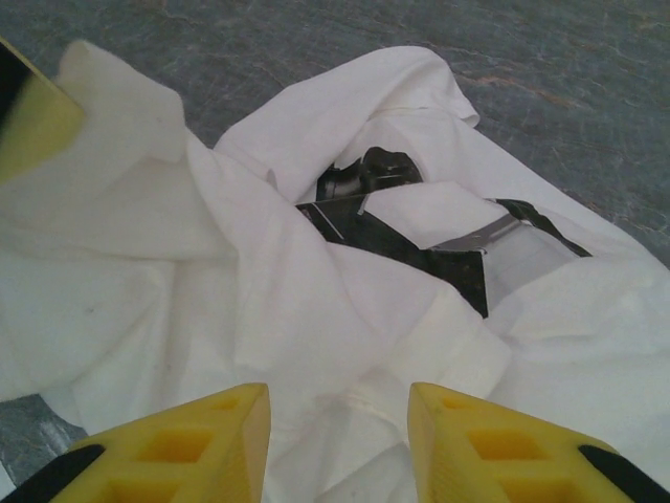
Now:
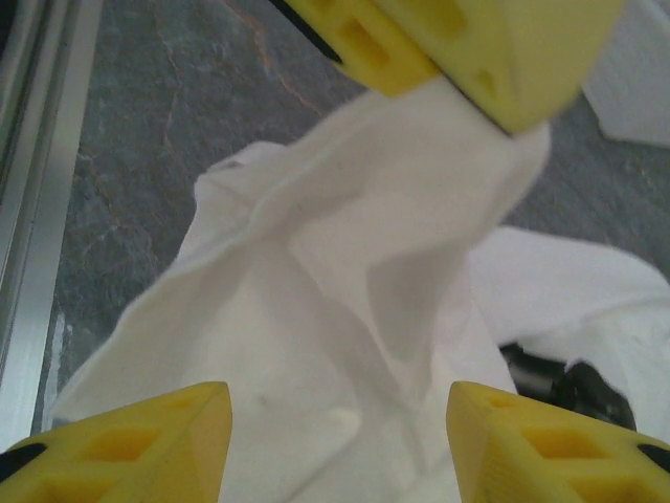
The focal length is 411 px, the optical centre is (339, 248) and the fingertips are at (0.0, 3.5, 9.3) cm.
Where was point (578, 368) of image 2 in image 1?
[368, 153]
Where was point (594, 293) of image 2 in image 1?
[371, 94]
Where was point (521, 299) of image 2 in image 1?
[319, 133]
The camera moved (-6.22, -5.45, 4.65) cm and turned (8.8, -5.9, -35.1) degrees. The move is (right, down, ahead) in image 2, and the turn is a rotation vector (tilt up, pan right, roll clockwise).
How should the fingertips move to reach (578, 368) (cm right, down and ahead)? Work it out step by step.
Match in image 1: (368, 153)
Lens distortion: small
With the camera's turn undone = (368, 153) rotated by (-8.8, 5.9, 35.1) degrees = (438, 259)
Parallax in x = 438 - 578 = -140 px
Pixels from centre = 438 - 339 = 99 px
Depth = (focal length · move right - pixels from centre · move ahead) / parallax = (411 · (-6.22) - 99 · 4.65) / (-140) = (-2556.42 - 460.35) / (-140) = -3016.77 / (-140) = 21.5 cm
Right of the camera ≈ 12.6 cm
Down from the camera ≈ 6.4 cm
Offset = (right, down, depth) - fingertips = (12.6, 6.4, 21.5) - (0.0, 3.5, 9.3) = (12.6, 2.9, 12.2) cm
Would closing now pinch that exact spot? no
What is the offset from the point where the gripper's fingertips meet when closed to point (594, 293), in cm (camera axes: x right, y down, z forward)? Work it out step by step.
Match in image 1: (371, 94)
Lens distortion: small
With the camera's turn undone = (371, 94) rotated by (-8.8, 5.9, 35.1) degrees = (473, 214)
Parallax in x = 473 - 594 = -121 px
Pixels from centre = 473 - 339 = 134 px
Depth = (focal length · move right - pixels from centre · move ahead) / parallax = (411 · (-6.22) - 134 · 4.65) / (-121) = (-2556.42 - 623.1) / (-121) = -3179.52 / (-121) = 26.3 cm
Right of the camera ≈ 16.5 cm
Down from the camera ≈ 3.0 cm
Offset = (right, down, depth) - fingertips = (16.5, 3.0, 26.3) - (0.0, 3.5, 9.3) = (16.5, -0.5, 17.0) cm
Would closing now pinch that exact spot? no
